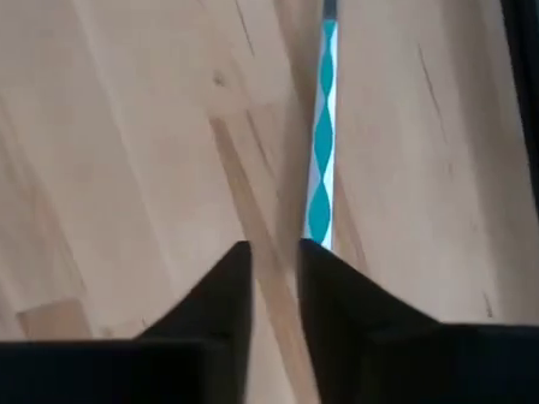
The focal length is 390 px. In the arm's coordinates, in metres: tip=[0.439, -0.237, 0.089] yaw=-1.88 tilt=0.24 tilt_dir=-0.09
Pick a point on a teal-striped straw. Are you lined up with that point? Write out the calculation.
Teal-striped straw: at (319, 207)
Where the gripper would land: (266, 203)
Offset right in the picture ≈ 0.025 m
Offset up in the picture ≈ 0.000 m
Picture right, in the arm's axes = (cos(yaw), sin(yaw)) = (cos(-1.88), sin(-1.88)) = (-0.304, -0.953)
Picture up, in the arm's axes = (-sin(yaw), cos(yaw)) = (0.953, -0.304)
Move = offset right × picture right + offset up × picture up = 0.025 × (-0.304, -0.953) + 0.000 × (0.953, -0.304) = (-0.008, -0.024) m
Goal = tip + move = (0.439, -0.237) + (-0.008, -0.024) = (0.431, -0.261) m
Length of the move = √((-0.008)² + (-0.024)²) = 0.025 m
Lined up (within 0.02 m)? 0.025 ≥ 0.02, so no
